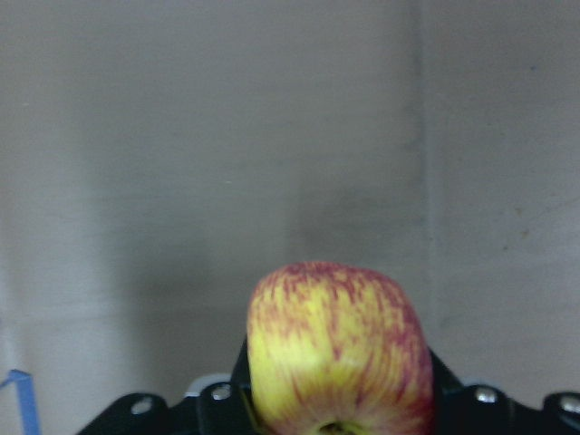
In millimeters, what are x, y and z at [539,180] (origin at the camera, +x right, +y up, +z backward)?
(142, 21, -247)

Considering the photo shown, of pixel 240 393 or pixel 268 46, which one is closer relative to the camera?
pixel 240 393

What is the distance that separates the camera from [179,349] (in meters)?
0.253

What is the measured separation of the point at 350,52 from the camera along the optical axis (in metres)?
0.230

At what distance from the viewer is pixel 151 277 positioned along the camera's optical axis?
24.6cm

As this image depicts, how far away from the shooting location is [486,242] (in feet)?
0.825

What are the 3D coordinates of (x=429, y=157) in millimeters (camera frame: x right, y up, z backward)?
(75, 34, -241)

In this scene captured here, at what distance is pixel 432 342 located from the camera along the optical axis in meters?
0.260

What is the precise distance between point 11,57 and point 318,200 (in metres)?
0.182

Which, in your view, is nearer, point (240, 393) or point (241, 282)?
point (240, 393)

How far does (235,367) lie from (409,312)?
0.054 meters

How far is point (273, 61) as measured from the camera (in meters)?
0.230

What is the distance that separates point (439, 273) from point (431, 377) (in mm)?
143

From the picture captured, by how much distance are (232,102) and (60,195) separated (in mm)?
109

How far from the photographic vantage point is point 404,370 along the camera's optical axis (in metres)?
0.112

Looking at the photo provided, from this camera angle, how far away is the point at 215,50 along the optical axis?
228 mm

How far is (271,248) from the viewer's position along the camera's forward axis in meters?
0.246

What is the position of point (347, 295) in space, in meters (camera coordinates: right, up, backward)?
(0.014, -0.022, -0.119)

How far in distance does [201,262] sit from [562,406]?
0.621 feet

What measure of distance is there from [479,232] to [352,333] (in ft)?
0.551

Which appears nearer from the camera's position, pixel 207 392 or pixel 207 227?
pixel 207 392
